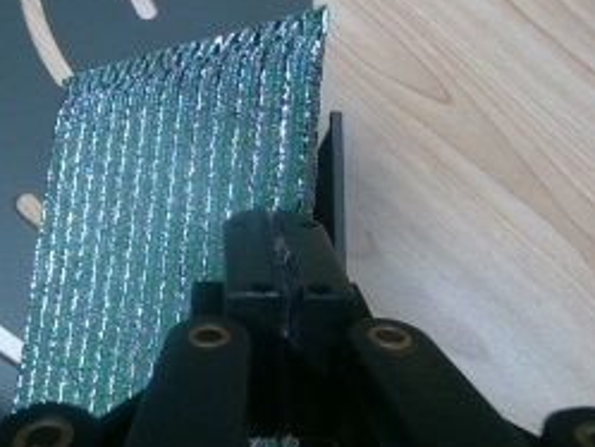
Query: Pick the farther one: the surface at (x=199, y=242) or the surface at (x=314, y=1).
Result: The surface at (x=314, y=1)
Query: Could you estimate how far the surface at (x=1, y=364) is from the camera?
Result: Around 6.1 inches
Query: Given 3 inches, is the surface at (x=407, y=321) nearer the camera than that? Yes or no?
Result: No
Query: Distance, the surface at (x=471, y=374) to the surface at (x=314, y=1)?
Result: Around 5.8 inches
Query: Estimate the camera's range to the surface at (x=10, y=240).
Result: Around 6.5 inches
